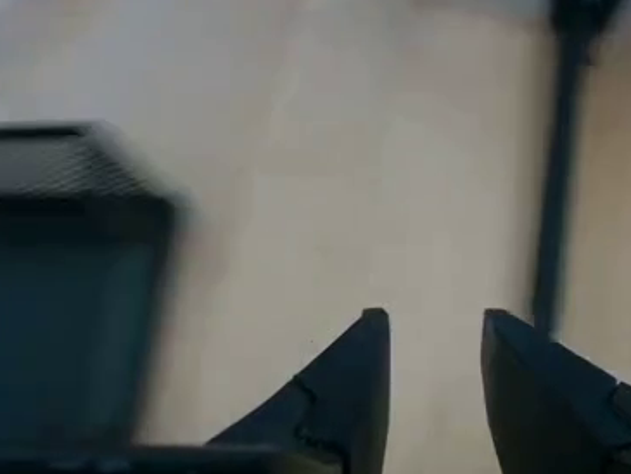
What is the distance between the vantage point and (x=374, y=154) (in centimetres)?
20.1

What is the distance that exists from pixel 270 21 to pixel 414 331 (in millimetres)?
143

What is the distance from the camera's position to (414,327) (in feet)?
0.57

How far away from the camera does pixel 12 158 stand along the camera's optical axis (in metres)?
0.20

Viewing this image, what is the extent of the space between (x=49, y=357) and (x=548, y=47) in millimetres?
208

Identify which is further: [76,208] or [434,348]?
[76,208]

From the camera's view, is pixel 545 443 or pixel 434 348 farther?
pixel 434 348

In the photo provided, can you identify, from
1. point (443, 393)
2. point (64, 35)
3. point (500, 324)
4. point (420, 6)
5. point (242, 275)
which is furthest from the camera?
point (64, 35)

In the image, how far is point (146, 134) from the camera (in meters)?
0.23

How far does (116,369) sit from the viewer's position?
18.8cm

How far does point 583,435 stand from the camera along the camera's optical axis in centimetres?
5.8

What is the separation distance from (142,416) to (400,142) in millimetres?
125

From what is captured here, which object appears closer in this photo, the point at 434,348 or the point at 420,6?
the point at 434,348

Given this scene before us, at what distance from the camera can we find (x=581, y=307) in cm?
16.4

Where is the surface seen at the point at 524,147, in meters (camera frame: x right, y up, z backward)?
(0.073, 0.031, -0.189)

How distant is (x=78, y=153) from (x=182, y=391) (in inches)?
3.25

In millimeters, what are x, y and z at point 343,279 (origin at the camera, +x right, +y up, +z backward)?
(10, -14, -185)

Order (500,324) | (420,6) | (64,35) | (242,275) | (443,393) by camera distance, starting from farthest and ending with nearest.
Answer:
(64,35) > (420,6) > (242,275) > (443,393) > (500,324)

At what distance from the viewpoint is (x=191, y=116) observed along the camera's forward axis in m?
0.23

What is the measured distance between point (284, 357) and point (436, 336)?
0.05 meters

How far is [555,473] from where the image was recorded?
0.07 metres

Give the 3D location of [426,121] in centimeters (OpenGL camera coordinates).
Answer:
(4.1, 4.2, -20.1)

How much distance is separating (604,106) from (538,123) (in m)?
0.02
